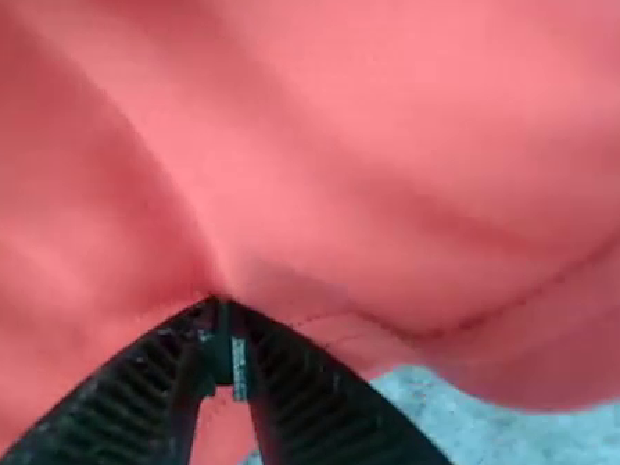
Query: Measure how far the red shirt located at (255, 88) and point (612, 324) are from each other. Answer in inches. Return JSON.
Result: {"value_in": 3.3}
Query: what is distance of point (612, 324) to the camera
Answer in inches. Return JSON.
Result: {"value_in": 5.0}
Query: Say the depth of the red shirt located at (255, 88). Answer in inches. Return JSON.
Result: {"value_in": 4.7}
Query: what is distance of point (448, 236) to the camera
Answer in inches. Return JSON.
Result: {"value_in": 4.9}
